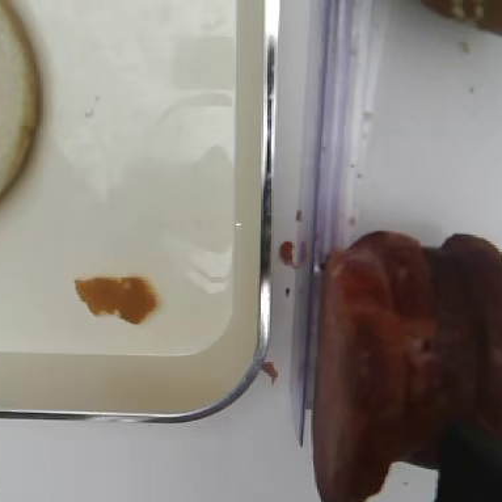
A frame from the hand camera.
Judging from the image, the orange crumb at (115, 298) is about 24 mm long.
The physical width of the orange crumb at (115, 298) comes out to 12 mm.
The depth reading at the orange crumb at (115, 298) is 204 mm.
